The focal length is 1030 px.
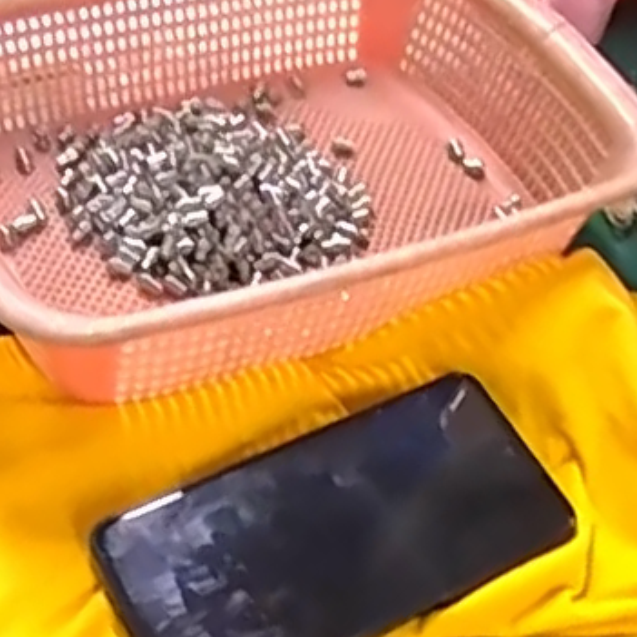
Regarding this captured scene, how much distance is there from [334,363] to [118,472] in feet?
0.345

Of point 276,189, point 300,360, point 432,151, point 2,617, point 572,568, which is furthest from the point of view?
point 432,151

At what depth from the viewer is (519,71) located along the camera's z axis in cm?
50.3

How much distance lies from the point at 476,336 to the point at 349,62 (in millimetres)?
207

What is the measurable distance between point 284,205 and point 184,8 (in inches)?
4.89

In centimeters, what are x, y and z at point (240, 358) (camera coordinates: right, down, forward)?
(-3.0, 1.5, 39.5)

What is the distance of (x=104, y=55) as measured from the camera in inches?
19.67

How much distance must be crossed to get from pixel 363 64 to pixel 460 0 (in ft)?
0.203

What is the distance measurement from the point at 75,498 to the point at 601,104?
28.1 cm

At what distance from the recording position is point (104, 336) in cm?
33.1

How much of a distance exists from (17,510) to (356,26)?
0.323 metres

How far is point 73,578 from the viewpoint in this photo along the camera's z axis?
34.7 cm

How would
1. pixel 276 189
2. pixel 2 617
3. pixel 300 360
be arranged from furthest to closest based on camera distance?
pixel 276 189, pixel 300 360, pixel 2 617

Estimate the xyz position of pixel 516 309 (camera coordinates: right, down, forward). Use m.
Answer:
(0.077, -0.003, 0.414)

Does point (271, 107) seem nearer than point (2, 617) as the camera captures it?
No

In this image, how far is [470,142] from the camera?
52.5cm

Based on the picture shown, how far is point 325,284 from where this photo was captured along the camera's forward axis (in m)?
0.362

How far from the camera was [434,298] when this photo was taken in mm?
423

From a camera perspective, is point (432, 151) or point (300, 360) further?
point (432, 151)

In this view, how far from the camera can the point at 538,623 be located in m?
0.364

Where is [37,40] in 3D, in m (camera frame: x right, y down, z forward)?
(-0.130, -0.129, 0.477)

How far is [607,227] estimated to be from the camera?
52.3 cm

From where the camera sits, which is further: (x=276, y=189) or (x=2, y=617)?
(x=276, y=189)
